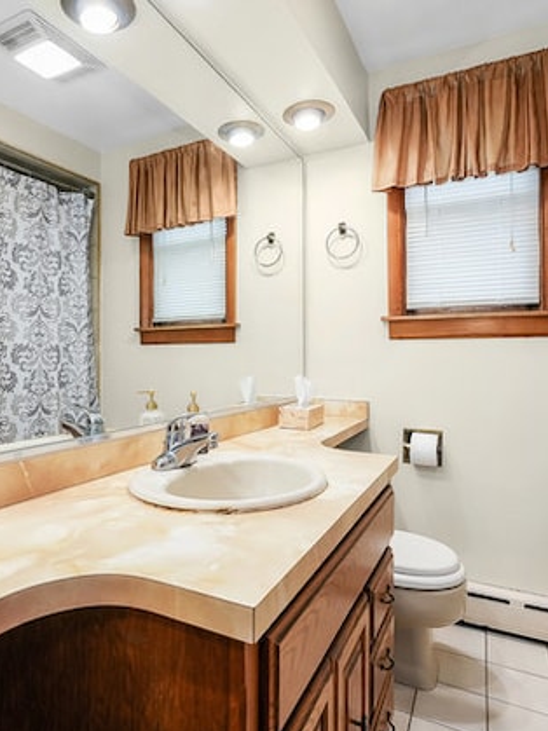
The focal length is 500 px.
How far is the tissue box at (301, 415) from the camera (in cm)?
206.8
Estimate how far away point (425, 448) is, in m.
2.185
